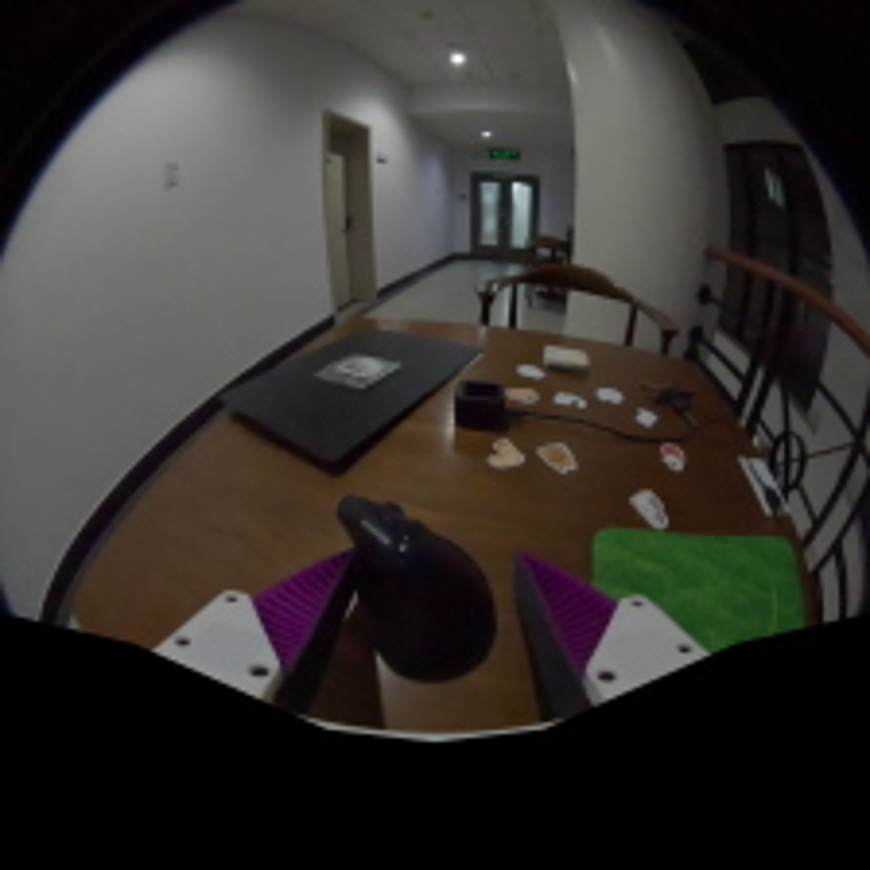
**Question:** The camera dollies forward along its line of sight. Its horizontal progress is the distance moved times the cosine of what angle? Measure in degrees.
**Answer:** 36

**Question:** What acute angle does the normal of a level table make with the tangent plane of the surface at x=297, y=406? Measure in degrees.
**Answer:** 90

